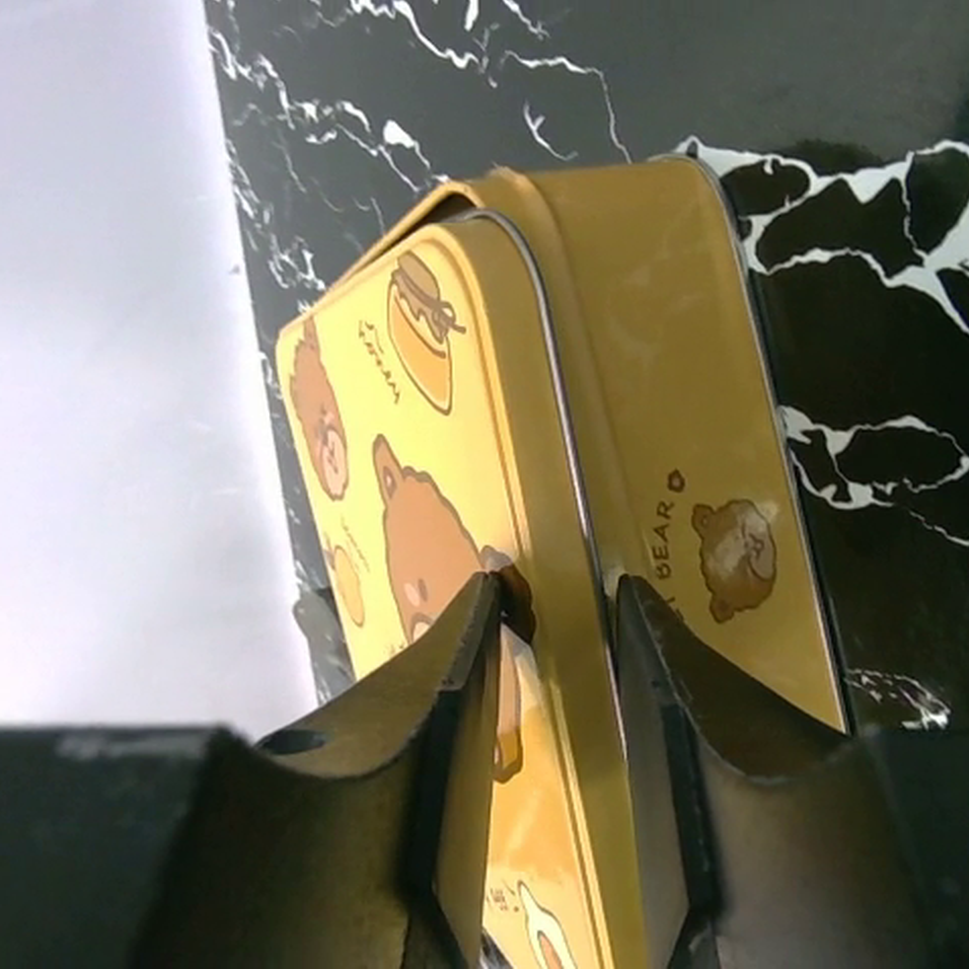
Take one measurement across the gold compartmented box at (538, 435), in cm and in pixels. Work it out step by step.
True span ~ 12.4 cm
Edge pixels: (475, 180), (630, 808)
Apparent span = sqrt((630 - 475)**2 + (808 - 180)**2) = 647 px
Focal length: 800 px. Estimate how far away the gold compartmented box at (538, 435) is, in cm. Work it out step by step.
Depth = focal length * true span / apparent span = 800 * 12.4 / 647 = 15.3 cm
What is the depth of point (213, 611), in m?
0.76
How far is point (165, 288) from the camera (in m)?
0.58
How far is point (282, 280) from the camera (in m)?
0.50
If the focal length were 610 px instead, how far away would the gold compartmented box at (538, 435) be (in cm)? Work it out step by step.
Depth = focal length * true span / apparent span = 610 * 12.4 / 647 = 11.7 cm
